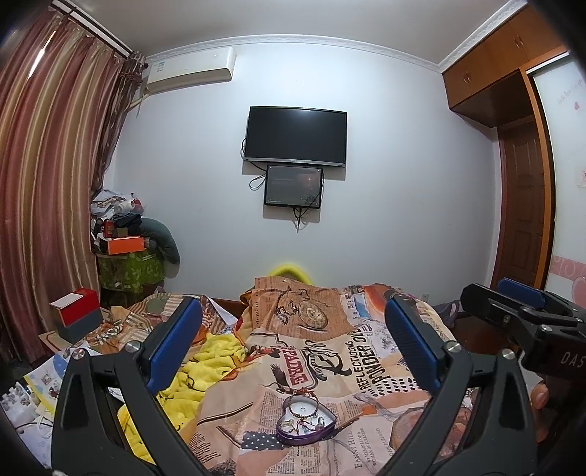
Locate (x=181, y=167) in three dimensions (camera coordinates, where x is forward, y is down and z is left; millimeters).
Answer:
(1593, -552, 907)

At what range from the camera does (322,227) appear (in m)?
1.642

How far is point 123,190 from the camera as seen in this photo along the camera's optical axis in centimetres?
160.4

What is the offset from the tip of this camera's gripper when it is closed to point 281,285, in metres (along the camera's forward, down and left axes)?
(0.752, 0.162, 0.050)

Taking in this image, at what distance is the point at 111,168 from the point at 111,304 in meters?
1.235

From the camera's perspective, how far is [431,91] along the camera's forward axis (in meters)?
1.491

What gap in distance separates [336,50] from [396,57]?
0.595 metres

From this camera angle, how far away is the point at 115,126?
1.387m

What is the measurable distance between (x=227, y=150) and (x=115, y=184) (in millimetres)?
1188

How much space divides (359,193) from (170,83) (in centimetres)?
191.8

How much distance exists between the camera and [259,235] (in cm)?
165.3

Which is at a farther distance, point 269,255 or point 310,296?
point 269,255

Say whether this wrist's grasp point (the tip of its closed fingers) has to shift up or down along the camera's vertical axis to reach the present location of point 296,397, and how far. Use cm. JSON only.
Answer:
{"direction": "down", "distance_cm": 26.1}

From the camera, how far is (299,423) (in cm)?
27.9

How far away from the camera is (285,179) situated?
1528 mm

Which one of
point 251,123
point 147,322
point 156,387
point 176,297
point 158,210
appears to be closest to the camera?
point 156,387

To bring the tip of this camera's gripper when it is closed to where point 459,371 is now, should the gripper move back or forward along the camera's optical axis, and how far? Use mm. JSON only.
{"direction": "back", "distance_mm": 68}

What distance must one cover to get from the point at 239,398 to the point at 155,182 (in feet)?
5.953

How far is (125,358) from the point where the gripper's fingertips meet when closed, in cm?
9.8

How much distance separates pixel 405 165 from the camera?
62.20 inches

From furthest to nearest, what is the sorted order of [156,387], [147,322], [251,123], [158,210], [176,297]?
[158,210]
[251,123]
[176,297]
[147,322]
[156,387]

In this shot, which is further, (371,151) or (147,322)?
(371,151)

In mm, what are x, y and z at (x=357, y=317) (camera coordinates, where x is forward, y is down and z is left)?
(868, 336, -265)

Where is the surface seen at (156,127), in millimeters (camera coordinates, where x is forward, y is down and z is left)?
(1554, -970, 1218)

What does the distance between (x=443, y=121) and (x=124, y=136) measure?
3.005 meters

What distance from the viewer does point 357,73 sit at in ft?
4.894

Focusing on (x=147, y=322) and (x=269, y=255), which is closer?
(x=147, y=322)
